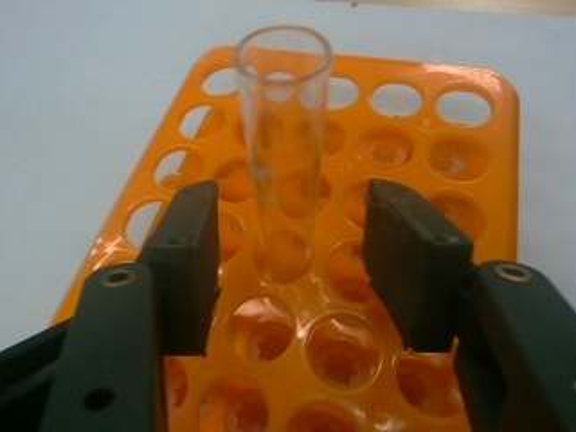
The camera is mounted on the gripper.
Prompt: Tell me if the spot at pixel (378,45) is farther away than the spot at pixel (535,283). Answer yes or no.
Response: yes

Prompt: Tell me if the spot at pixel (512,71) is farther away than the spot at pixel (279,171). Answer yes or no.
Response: yes

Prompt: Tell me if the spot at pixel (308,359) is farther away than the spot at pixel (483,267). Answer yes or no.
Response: yes

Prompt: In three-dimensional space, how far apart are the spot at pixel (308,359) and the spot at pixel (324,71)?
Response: They're about 7.2 cm apart.

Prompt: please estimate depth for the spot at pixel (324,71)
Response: I'd say 6.0 cm.

